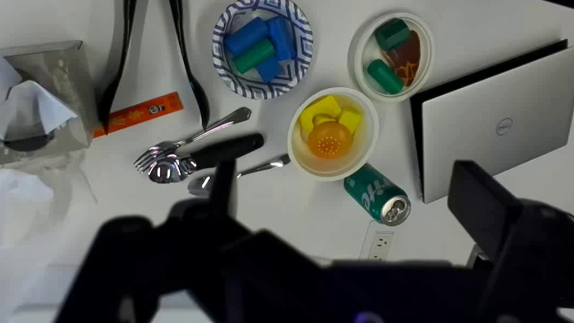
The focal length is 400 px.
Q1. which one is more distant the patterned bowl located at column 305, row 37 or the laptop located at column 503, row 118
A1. The laptop lies farther out.

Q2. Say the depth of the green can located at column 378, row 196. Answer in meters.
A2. Roughly 0.629 m.

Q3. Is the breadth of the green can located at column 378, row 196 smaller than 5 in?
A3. Yes

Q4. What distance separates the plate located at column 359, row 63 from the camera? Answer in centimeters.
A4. Depth: 64.3 cm.

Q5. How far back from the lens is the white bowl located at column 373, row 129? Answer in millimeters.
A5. About 640 mm.

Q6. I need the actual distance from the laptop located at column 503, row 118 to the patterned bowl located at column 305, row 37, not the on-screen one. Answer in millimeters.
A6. Close to 422 mm.

